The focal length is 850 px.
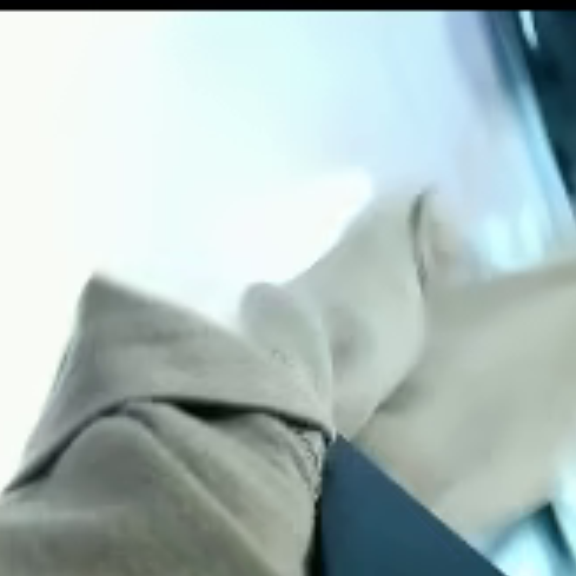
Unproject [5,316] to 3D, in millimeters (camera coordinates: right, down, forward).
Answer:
(-172, 17, 517)

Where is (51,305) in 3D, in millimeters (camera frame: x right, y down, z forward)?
(-150, 11, 540)

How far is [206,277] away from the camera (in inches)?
24.83

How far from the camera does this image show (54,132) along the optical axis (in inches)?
22.53

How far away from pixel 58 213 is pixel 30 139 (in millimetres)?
52

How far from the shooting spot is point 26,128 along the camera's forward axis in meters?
0.560

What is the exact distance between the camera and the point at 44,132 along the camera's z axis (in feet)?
1.861

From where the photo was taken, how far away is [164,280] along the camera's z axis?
1.982 ft

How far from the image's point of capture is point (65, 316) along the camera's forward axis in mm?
544

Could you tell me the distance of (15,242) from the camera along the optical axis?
0.534 m

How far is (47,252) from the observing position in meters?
0.547

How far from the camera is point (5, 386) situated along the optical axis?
19.93 inches

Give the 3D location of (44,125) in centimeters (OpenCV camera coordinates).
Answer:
(-16.2, -10.8, 56.9)

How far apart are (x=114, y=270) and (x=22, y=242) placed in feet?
0.219
